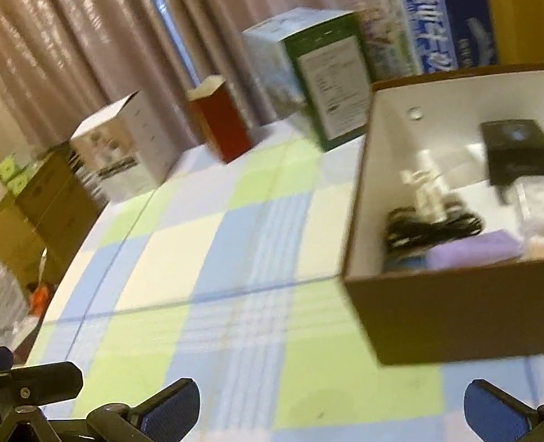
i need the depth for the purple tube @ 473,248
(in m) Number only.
0.34
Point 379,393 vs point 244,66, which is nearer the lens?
point 379,393
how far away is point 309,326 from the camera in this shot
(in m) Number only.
0.39
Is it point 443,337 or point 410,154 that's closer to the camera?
point 443,337
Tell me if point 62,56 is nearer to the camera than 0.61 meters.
no
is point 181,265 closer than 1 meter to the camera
yes
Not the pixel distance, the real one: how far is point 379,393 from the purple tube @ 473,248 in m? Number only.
0.16
